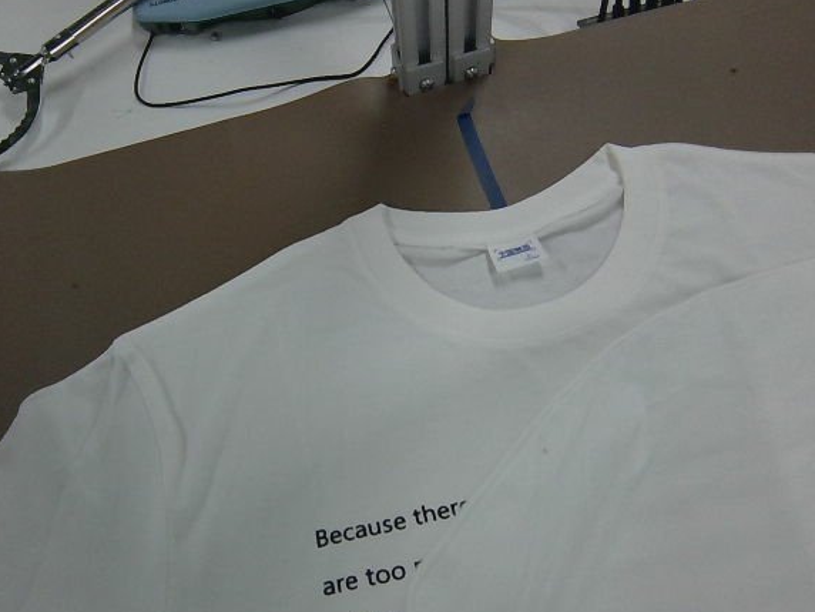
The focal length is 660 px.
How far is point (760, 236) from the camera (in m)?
0.381
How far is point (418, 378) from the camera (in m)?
0.363
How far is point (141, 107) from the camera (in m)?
0.663
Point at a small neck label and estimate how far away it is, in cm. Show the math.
Pixel: (525, 251)
Edge pixels: (491, 259), (541, 247)
Size in pixels = sqrt((541 - 491)^2 + (259 - 247)^2) = 51 px
Actual size ≈ 3.0 cm
Depth = focal length * actual size / size in pixels = 660 * 3.0 / 51 = 38.8 cm
